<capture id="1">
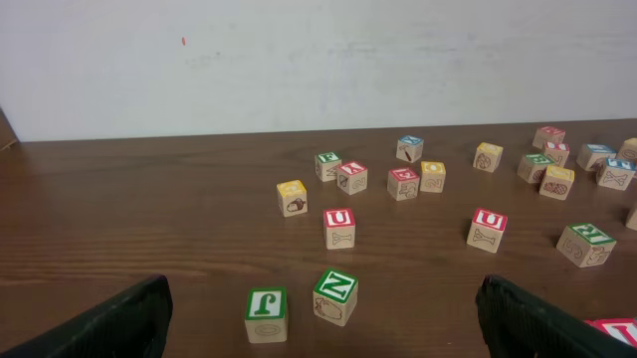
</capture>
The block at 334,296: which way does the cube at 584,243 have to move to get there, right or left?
Left
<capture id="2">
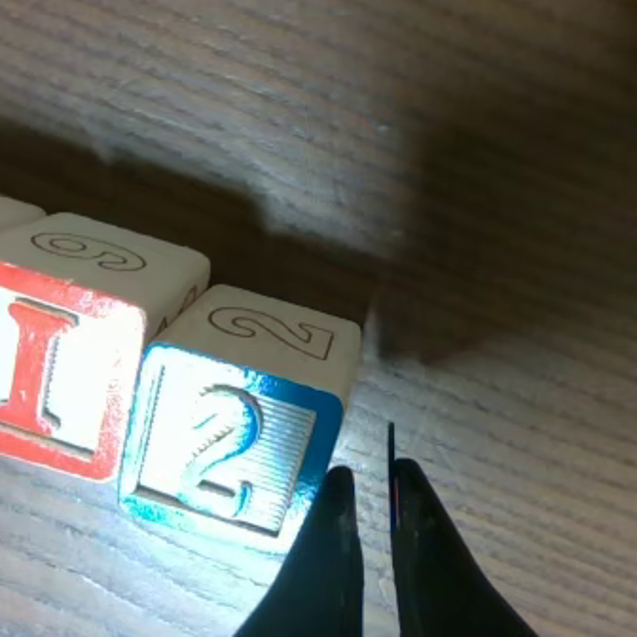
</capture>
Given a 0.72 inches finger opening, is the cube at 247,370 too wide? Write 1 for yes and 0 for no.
1
